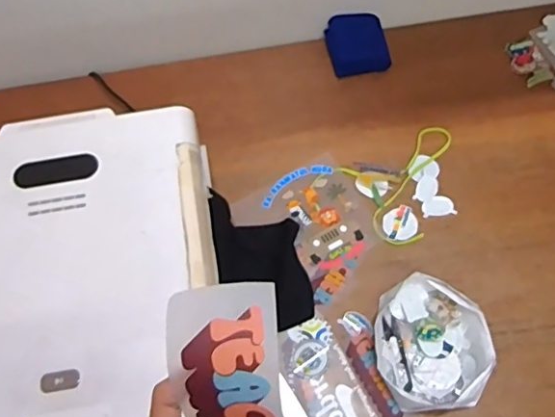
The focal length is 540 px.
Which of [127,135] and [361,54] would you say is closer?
[127,135]

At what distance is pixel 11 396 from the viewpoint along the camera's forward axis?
647 millimetres

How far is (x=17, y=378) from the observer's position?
65.4 centimetres

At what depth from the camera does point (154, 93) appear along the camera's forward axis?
3.446 feet

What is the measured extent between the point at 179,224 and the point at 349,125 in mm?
421

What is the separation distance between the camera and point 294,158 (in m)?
0.983

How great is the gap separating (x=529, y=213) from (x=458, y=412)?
0.365 m

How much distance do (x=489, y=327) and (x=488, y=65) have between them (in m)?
0.519

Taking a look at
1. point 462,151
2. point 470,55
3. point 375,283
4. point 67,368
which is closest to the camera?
point 67,368

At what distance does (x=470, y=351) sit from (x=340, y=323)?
199mm

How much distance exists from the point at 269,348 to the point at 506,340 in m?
0.654

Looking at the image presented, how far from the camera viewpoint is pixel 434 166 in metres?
0.969

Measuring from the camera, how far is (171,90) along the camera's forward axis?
3.446 feet

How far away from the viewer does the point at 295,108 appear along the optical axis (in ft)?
3.401

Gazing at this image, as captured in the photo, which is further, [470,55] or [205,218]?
[470,55]

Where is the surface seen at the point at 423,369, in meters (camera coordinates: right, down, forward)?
(0.221, 0.244, 0.801)

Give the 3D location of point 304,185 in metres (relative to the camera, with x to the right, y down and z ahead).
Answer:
(0.048, -0.040, 0.959)

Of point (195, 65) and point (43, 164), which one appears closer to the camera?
point (43, 164)

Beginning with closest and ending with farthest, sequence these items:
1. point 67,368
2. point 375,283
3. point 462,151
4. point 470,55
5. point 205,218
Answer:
point 67,368 → point 205,218 → point 375,283 → point 462,151 → point 470,55

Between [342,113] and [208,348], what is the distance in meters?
0.790

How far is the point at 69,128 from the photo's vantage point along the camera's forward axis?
81.1cm

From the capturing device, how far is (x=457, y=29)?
1113 mm

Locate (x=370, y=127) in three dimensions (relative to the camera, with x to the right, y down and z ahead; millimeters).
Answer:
(172, -149, 1008)
